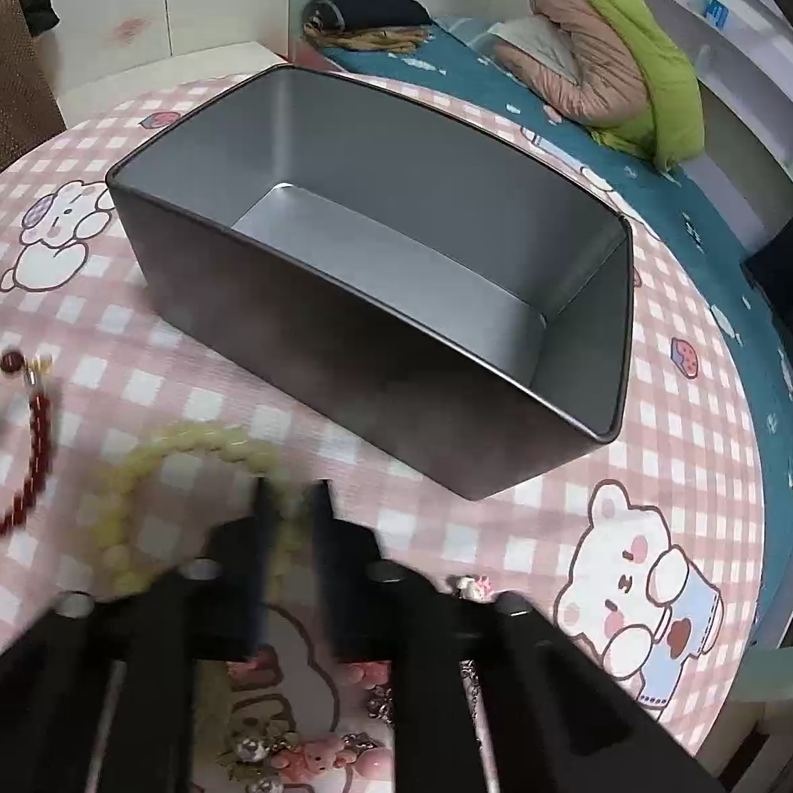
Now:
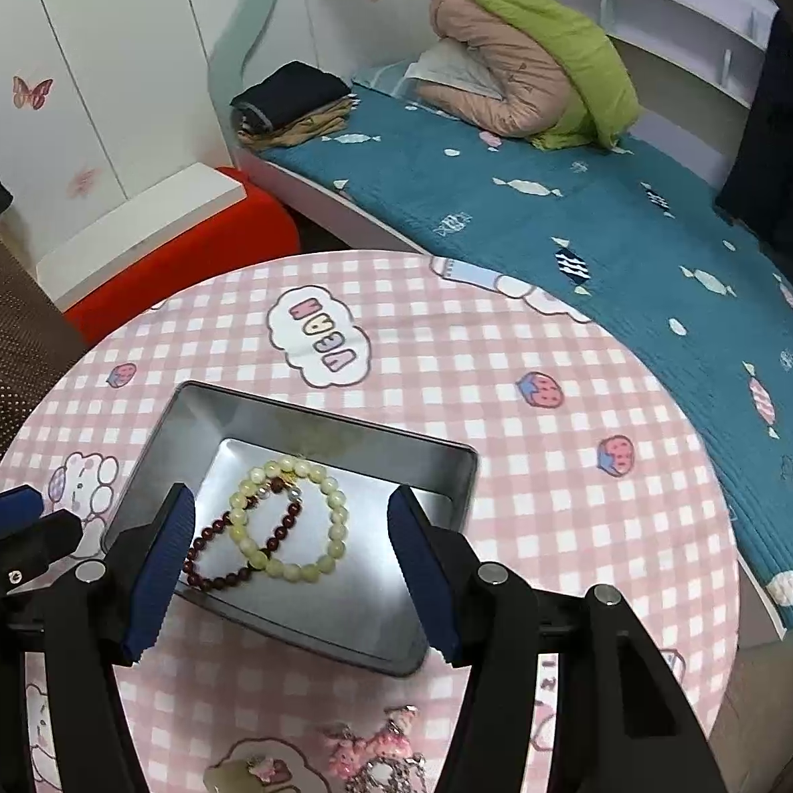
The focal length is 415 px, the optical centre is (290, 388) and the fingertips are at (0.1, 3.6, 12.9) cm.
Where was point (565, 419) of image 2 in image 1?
[643, 300]
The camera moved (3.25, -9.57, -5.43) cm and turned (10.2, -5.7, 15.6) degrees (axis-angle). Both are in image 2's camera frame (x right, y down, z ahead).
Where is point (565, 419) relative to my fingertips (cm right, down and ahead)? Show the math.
In image 1: (643, 300)
Lens distortion: too large to triangulate
Depth: about 21.4 cm
Right of the camera: about 17.0 cm
Down from the camera: about 1.9 cm
From the fingertips = (right, down, depth) - fingertips = (17.0, 1.9, 21.4) - (0.1, 3.6, 12.9) = (16.9, -1.7, 8.5) cm
Between the fingers? no
